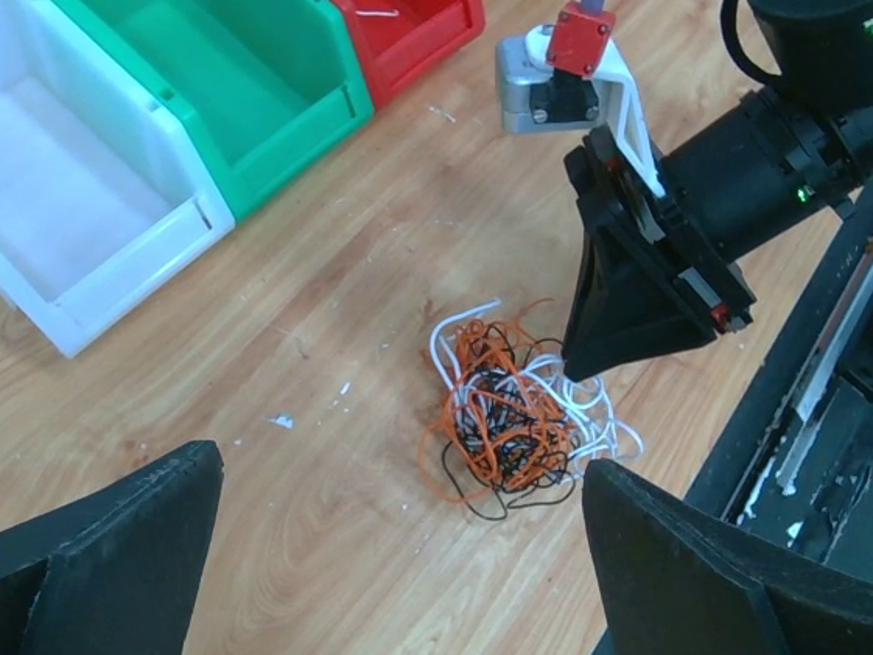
**With pixel columns counted from the left edge, is the white bin located at 8,128's column minus the centre column positive or negative?**
negative

**If the white bin located at 8,128 were pushed directly away from the centre of the photo, which way would it move in the image, right or left?**
left

